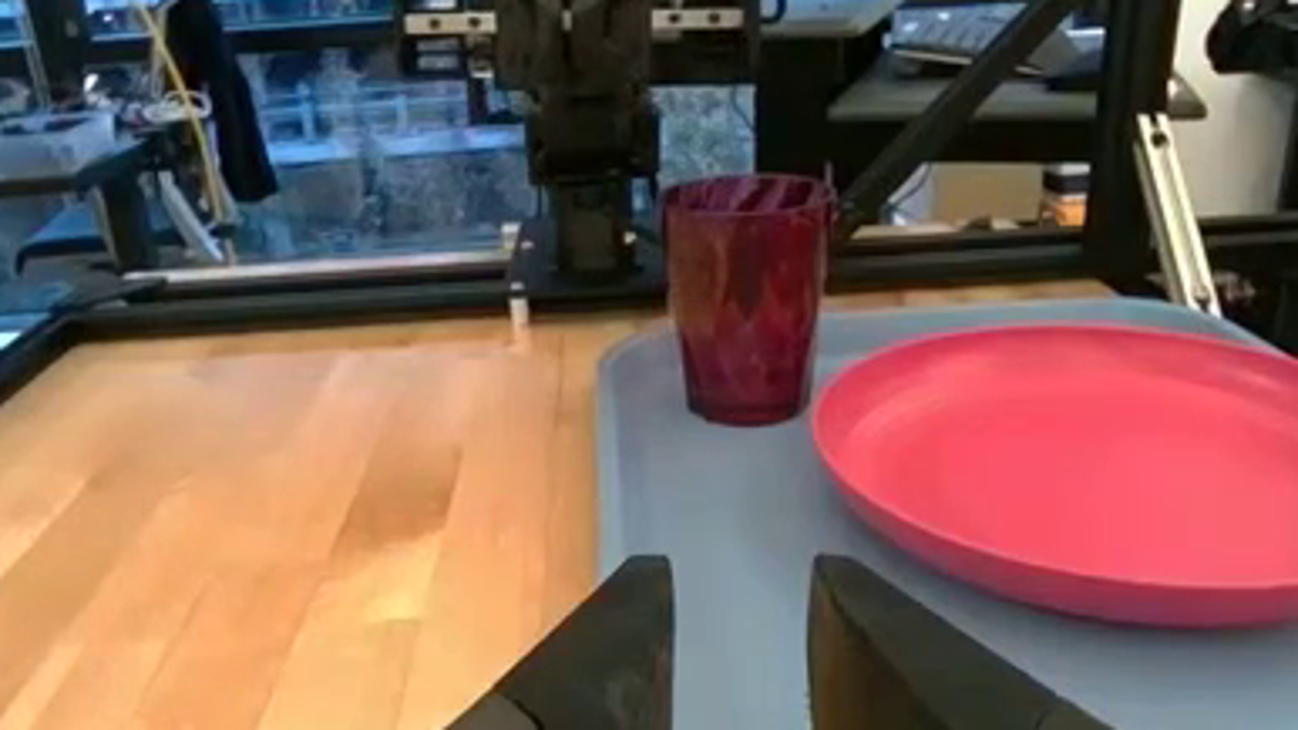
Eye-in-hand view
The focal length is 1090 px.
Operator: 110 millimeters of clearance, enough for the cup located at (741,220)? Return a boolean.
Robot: True
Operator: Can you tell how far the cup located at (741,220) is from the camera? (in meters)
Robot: Approximately 0.517 meters.
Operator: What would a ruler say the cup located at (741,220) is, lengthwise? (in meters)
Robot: Approximately 0.133 meters.
